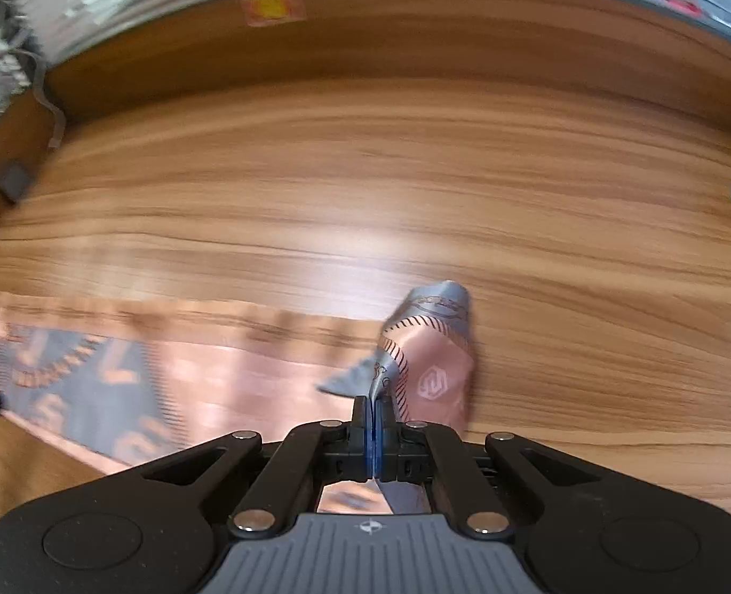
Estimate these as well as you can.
The actual distance between pixel (281, 356) and pixel (154, 177) is close to 28.6 cm.
The camera is separated from pixel (506, 465) by 7.4 cm.
The distance between the lens and pixel (227, 66) is 43.8 cm.
